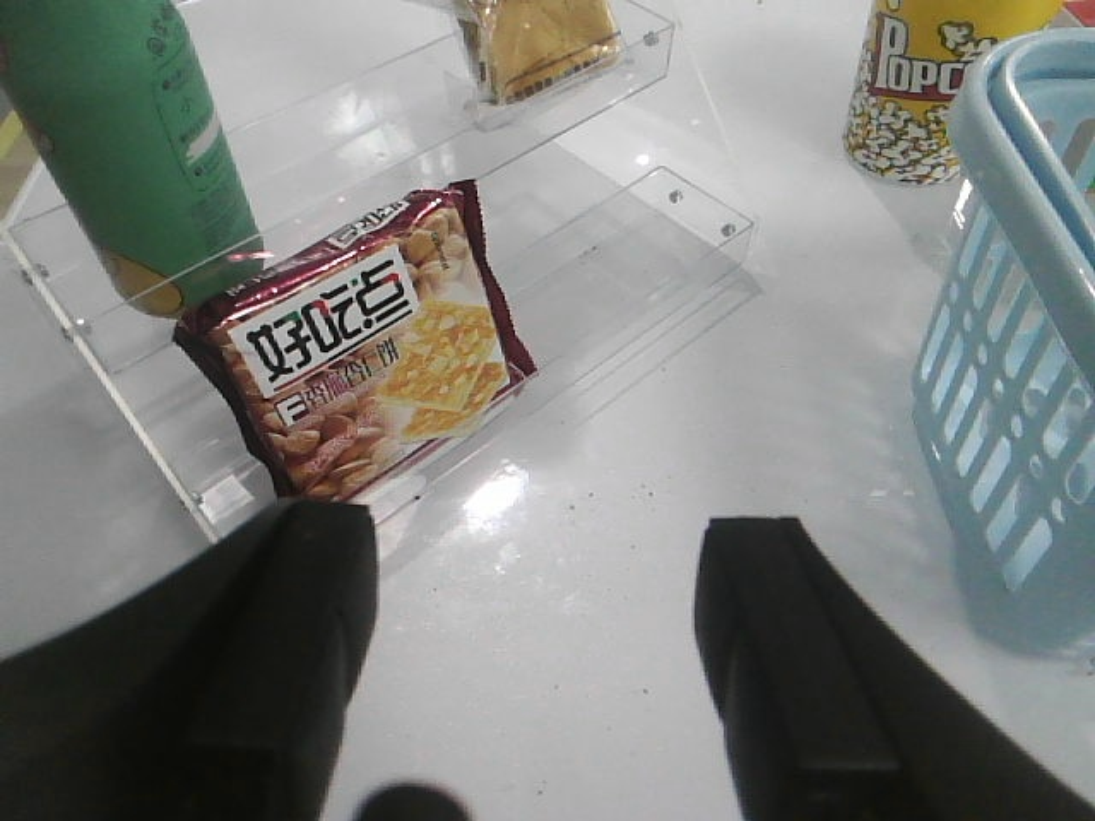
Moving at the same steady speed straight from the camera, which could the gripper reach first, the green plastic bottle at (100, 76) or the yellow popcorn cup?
the green plastic bottle
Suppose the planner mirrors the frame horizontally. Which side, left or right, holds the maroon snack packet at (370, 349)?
right
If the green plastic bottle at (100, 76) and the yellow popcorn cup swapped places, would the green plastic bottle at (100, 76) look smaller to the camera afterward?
yes
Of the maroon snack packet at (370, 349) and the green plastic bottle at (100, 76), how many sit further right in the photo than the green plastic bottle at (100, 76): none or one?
one
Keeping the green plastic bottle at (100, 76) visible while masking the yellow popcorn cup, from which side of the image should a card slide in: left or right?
right
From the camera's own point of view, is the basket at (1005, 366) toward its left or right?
right
